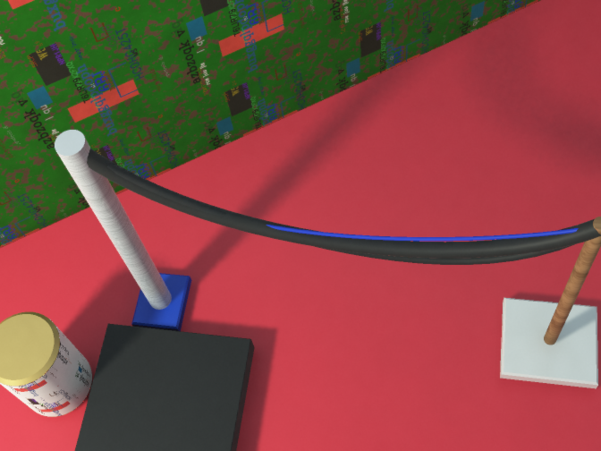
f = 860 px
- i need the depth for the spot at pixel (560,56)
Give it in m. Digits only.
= 1.038
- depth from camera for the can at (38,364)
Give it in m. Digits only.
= 0.790
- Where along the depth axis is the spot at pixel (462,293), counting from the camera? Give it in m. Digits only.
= 0.904
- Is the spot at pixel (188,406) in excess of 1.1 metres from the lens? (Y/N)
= N
